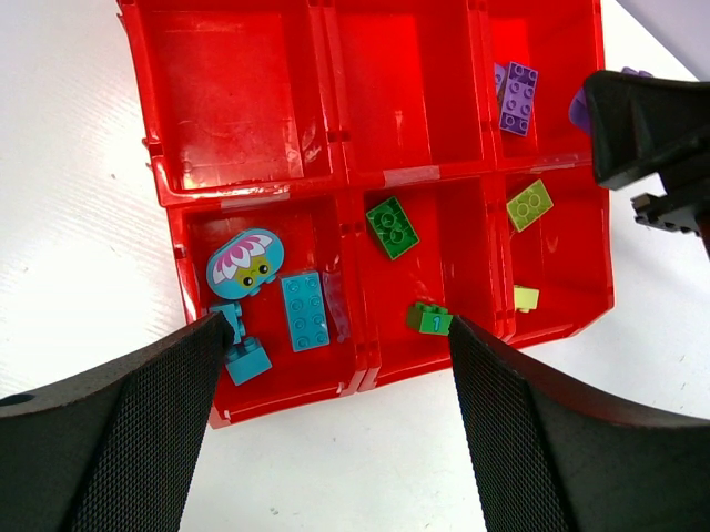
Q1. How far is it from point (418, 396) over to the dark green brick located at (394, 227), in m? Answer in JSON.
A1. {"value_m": 0.169}

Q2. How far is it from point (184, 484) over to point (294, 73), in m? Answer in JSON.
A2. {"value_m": 0.311}

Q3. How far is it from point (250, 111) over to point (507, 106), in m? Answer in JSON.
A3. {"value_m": 0.230}

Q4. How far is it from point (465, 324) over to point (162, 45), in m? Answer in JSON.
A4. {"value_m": 0.321}

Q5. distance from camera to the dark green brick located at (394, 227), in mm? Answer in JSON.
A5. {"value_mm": 386}

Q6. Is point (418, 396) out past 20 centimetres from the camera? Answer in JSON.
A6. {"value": true}

